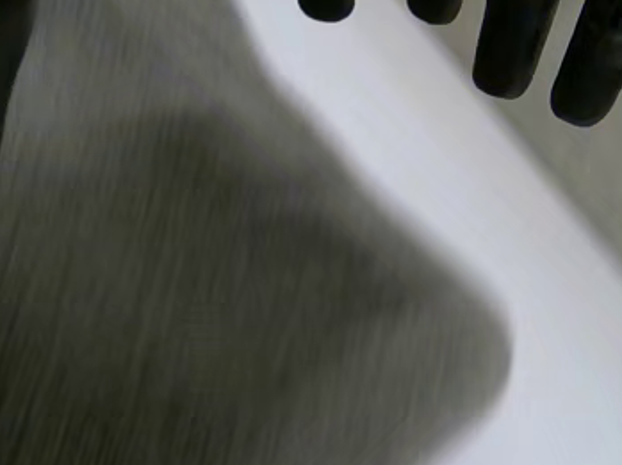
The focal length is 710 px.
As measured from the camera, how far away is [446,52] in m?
0.638

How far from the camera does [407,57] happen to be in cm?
54.2

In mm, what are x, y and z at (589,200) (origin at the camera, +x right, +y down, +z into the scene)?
(233, -26, 595)

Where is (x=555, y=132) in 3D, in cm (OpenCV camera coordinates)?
(20.7, -8.4, 60.5)

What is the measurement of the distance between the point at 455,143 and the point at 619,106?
0.562 ft

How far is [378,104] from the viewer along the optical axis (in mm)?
451

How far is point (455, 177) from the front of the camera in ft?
1.505

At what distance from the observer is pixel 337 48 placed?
0.461 metres

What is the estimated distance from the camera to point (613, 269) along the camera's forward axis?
1.839 feet

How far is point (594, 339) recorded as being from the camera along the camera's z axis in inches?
17.57

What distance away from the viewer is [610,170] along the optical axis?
1.913 ft

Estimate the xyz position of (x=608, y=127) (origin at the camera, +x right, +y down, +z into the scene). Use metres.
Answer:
(0.243, -0.085, 0.580)

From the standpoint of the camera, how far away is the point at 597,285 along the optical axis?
0.508m
